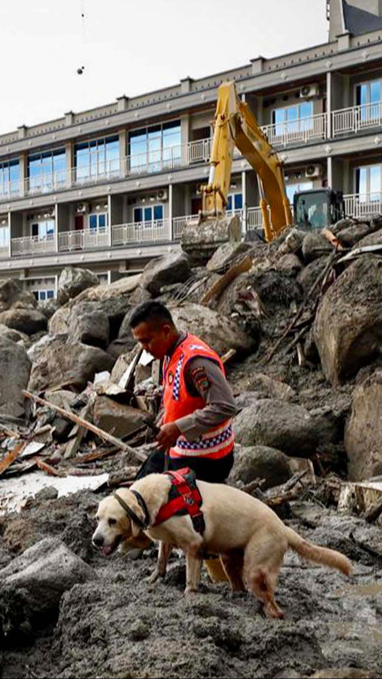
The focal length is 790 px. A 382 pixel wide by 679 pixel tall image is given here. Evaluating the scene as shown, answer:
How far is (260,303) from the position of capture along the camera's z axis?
14750mm

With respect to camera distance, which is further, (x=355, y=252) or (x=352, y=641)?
(x=355, y=252)

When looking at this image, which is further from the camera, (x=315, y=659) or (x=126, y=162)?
(x=126, y=162)

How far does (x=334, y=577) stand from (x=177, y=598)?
6.35 ft

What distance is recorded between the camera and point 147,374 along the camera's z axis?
13344 mm

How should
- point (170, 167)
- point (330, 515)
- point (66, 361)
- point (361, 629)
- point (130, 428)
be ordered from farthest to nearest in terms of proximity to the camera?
point (170, 167), point (66, 361), point (130, 428), point (330, 515), point (361, 629)

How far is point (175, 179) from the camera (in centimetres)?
3862

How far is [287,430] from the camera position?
31.2 feet

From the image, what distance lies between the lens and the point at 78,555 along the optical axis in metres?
5.86

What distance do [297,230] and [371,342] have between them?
21.2 feet

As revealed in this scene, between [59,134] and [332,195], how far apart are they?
85.0 feet

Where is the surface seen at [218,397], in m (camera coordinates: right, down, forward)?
(0.16, 0.33, 4.45)

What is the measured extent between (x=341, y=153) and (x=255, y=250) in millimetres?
17033

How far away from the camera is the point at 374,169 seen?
1309 inches

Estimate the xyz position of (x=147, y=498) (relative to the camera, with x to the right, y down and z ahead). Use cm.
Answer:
(-23, 85, 423)

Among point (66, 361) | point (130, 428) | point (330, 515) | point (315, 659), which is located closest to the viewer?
point (315, 659)

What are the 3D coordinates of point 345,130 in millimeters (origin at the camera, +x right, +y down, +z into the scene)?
(6450, -8757, 33062)

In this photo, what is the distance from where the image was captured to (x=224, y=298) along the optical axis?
50.8 feet

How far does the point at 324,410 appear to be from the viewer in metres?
10.7

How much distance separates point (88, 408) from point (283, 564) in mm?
6674

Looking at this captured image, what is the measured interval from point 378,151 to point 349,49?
436 centimetres

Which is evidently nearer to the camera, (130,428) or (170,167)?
(130,428)

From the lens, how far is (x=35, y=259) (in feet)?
150
